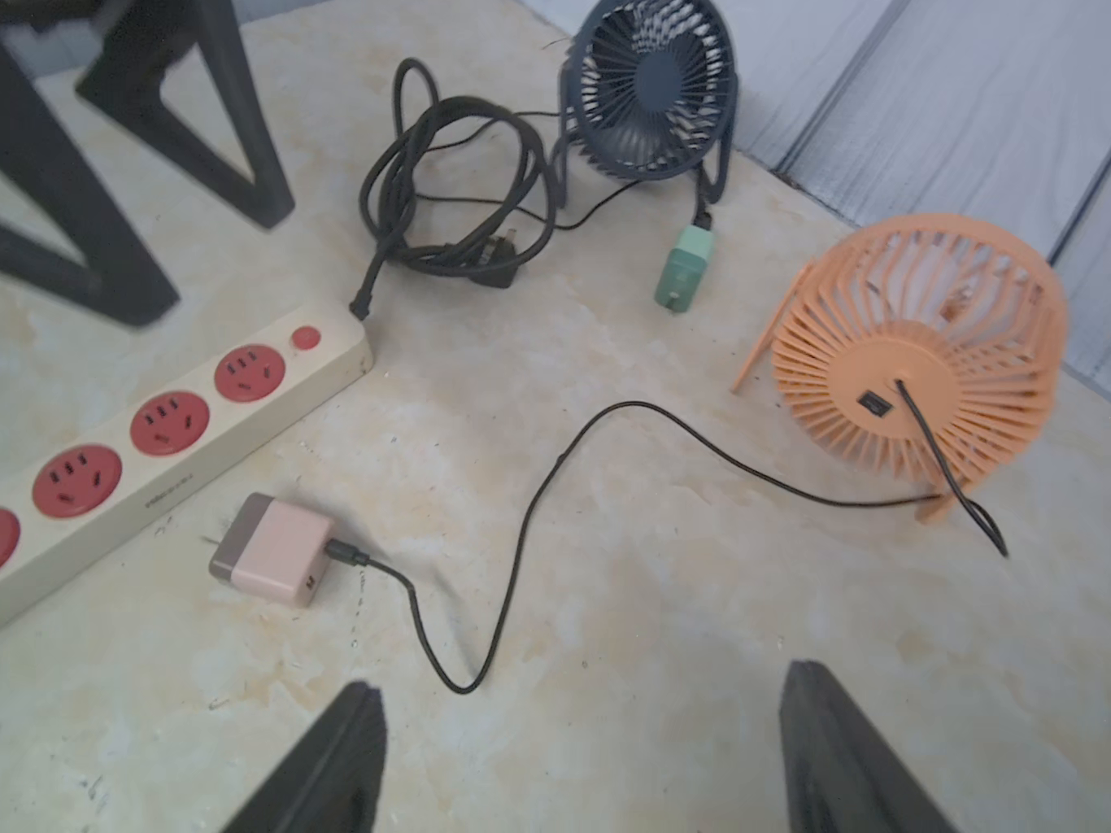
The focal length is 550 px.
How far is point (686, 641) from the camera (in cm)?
28.1
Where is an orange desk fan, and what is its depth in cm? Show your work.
Position in the image: (917, 366)
Opposite edges: (852, 460), (996, 226)
Size in the image = sqrt((996 - 852)^2 + (460 - 226)^2) = 275 px
Real size ≈ 14.2 cm
Distance = focal length * real size / size in the image = 550 * 14.2 / 275 = 28.4 cm
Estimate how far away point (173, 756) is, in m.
0.24
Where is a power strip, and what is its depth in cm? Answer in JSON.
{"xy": [113, 465], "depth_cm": 27.1}
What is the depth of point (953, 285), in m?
0.26
